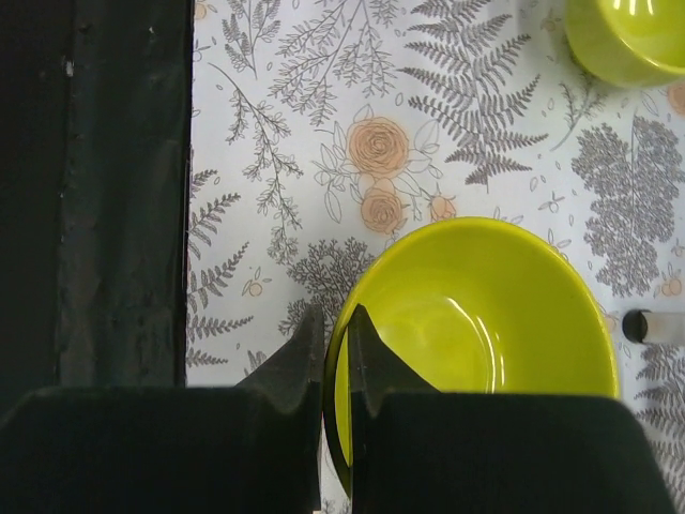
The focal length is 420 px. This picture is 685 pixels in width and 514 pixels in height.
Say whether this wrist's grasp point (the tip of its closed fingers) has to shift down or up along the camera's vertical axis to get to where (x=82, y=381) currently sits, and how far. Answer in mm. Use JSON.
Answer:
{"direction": "down", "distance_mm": 45}

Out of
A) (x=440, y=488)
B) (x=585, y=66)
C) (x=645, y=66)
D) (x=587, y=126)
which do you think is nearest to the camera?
(x=440, y=488)

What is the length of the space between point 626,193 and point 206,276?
286mm

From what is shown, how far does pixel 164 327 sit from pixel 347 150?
5.89 inches

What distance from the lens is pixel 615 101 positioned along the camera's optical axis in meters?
0.297

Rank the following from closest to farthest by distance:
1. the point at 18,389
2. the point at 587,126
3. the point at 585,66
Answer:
the point at 18,389 → the point at 585,66 → the point at 587,126

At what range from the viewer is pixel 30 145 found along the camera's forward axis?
0.762 feet

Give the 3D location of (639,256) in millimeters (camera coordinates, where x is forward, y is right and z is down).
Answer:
(287, 204, -4)

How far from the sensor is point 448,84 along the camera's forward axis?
277mm

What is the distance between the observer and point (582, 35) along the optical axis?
25.3 centimetres

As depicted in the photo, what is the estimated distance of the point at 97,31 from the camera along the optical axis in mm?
245

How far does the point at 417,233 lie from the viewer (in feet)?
0.459

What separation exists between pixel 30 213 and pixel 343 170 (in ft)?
0.581

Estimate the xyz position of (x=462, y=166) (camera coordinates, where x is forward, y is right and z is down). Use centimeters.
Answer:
(27.3, 7.8, -6.2)

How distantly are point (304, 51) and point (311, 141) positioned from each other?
0.194 feet

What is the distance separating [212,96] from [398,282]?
16.8 centimetres

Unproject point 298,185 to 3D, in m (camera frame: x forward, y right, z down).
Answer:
(0.254, -0.027, -0.046)

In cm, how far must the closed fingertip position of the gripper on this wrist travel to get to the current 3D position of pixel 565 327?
9.0

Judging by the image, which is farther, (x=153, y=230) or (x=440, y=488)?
(x=153, y=230)

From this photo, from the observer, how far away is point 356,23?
271mm

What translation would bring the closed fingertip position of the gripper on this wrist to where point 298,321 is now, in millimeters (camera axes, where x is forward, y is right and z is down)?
(96, -25, 16)

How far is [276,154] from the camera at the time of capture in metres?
0.254

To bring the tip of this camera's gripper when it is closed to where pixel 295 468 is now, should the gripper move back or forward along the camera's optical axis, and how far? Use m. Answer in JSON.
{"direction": "back", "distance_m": 0.094}

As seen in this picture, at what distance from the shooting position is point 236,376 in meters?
0.237

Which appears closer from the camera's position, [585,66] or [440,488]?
[440,488]

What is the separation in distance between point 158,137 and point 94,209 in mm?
54

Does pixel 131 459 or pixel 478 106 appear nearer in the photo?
pixel 131 459
